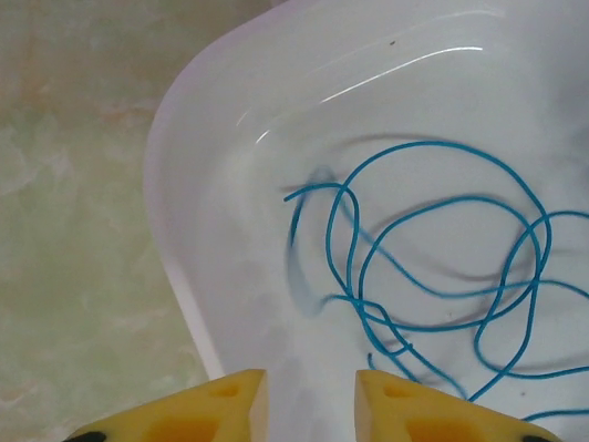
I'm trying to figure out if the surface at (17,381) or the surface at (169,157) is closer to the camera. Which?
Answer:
The surface at (169,157).
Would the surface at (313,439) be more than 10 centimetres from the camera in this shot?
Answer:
Yes.
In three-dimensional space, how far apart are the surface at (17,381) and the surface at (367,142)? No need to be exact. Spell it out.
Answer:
Twenty-one centimetres.
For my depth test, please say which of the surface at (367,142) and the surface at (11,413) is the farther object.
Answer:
The surface at (11,413).
